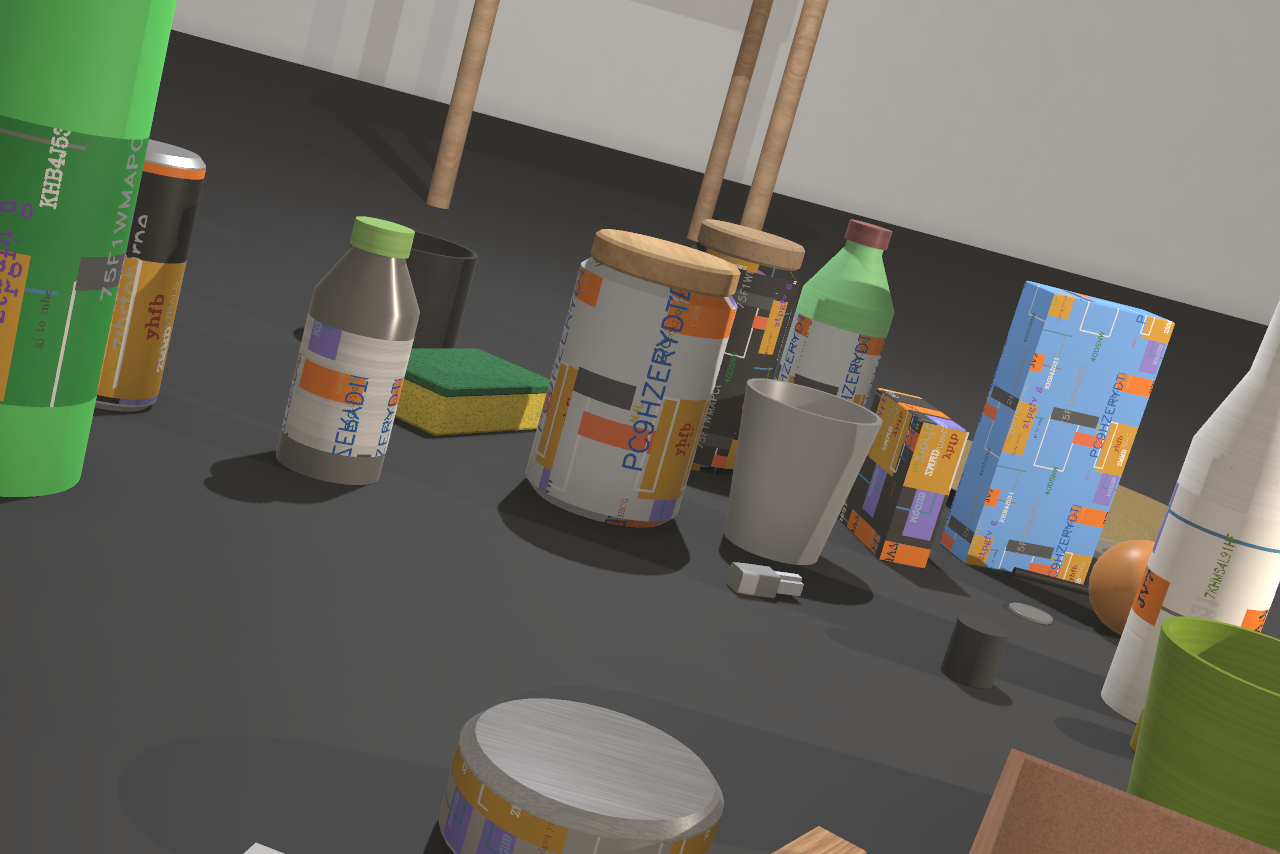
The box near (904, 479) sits 94.0 cm from the camera.
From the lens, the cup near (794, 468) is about 87.3 cm away.
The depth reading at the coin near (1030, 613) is 92.2 cm.
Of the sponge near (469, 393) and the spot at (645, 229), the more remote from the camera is the spot at (645, 229).
